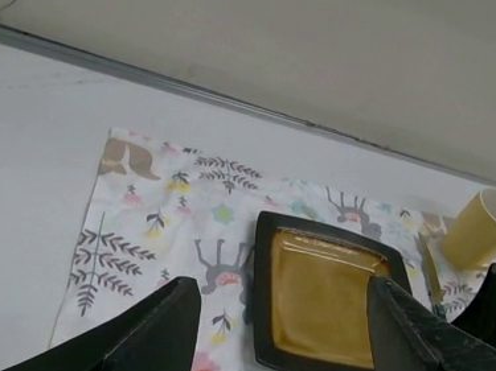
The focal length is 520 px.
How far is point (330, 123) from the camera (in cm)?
82.0
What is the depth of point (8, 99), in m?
0.568
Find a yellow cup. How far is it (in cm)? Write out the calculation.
Location: (483, 234)
Edge pixels: (476, 267), (491, 189)
Apparent size = sqrt((491 - 476)^2 + (267 - 189)^2) = 79 px
Real size: about 10.7 cm
Depth = focal length * real size / apparent size = 520 * 10.7 / 79 = 70.4 cm
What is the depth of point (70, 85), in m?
0.625
